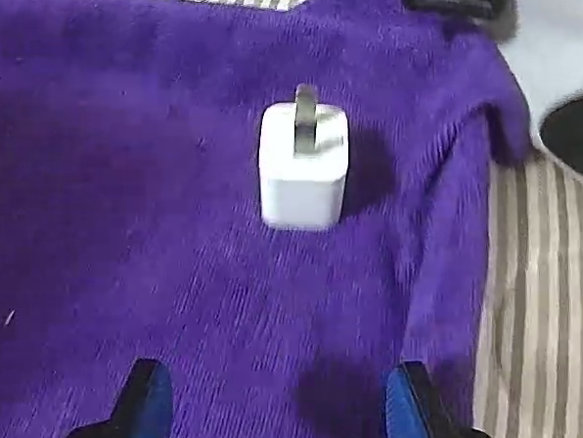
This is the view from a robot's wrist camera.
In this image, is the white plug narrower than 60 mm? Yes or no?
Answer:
yes
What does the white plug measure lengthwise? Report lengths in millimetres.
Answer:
45 mm
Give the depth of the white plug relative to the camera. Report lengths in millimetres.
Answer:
174 mm
